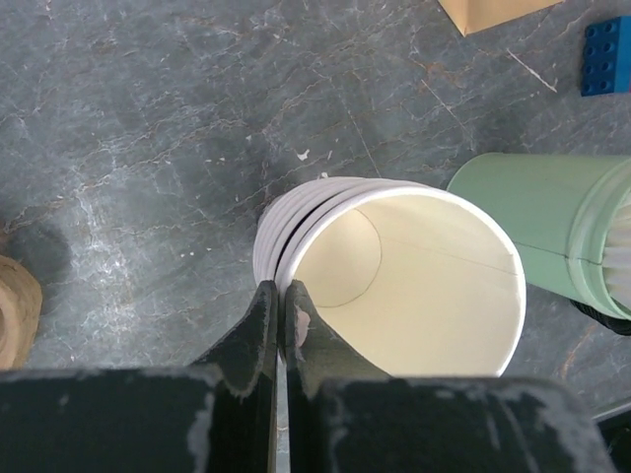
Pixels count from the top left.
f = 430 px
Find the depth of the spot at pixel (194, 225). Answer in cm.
32.7
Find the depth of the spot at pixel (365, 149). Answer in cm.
36.1
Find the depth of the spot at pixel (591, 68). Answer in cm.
41.1
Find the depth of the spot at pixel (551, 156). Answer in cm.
33.1
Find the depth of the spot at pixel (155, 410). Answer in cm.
3.0
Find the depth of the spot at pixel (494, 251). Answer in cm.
15.6
